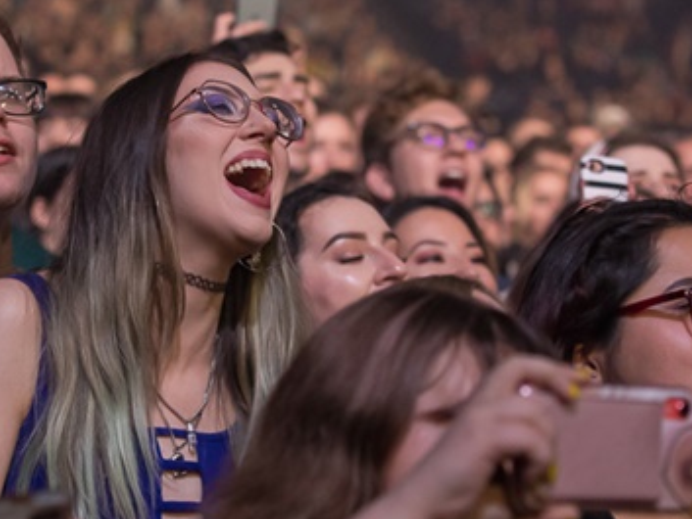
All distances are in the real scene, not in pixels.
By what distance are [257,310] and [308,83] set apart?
2.18 meters

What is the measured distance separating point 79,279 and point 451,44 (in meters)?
12.3

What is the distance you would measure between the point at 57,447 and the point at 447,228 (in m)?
1.81

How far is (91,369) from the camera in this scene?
118 inches

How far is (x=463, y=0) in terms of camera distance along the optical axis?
15520 mm

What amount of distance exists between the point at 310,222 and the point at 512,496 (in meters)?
2.45

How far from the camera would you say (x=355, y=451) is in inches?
73.1

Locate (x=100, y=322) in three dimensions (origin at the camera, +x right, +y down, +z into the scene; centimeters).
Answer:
(-43, 11, 306)

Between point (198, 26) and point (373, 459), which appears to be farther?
point (198, 26)

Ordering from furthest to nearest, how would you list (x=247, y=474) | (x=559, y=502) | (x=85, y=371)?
(x=85, y=371)
(x=247, y=474)
(x=559, y=502)

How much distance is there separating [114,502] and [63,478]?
95mm

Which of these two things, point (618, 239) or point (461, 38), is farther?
point (461, 38)

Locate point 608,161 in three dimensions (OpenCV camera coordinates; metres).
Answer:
(0.66, -0.24, 4.37)

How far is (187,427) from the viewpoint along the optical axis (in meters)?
3.05

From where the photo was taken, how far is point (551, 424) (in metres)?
1.59

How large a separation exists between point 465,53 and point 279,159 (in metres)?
11.8

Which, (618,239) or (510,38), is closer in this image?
(618,239)

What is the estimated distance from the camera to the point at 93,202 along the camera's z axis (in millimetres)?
3236

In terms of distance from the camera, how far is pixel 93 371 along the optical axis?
9.84 feet

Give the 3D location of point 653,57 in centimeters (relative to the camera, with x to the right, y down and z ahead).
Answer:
(273, -179, 1556)

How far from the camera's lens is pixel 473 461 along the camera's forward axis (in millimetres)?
1552

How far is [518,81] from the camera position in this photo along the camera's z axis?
1452 centimetres

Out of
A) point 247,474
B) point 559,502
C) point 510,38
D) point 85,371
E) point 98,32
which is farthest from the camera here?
point 510,38
